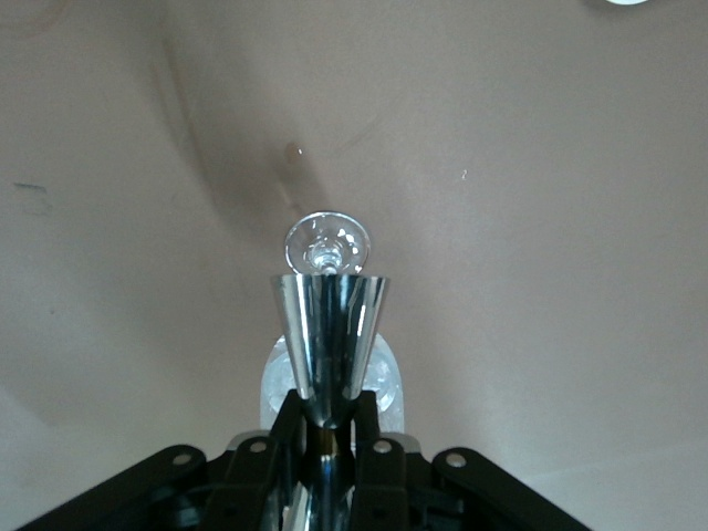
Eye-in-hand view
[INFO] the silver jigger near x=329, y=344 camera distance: 13.2 cm
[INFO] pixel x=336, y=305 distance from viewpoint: 13.1 cm
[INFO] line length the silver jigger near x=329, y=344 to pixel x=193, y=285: 26.5 cm
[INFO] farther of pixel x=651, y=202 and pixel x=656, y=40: Pixel x=651, y=202
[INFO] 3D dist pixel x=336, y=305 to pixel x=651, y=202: 33.3 cm
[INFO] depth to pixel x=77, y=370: 41.0 cm
